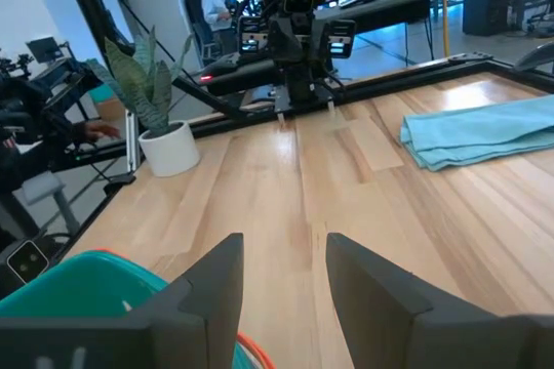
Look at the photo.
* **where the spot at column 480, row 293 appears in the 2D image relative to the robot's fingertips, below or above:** below
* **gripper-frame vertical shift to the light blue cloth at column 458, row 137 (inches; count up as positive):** -1.5
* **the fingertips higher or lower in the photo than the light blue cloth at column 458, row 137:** lower
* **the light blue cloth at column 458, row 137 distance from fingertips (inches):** 16.7
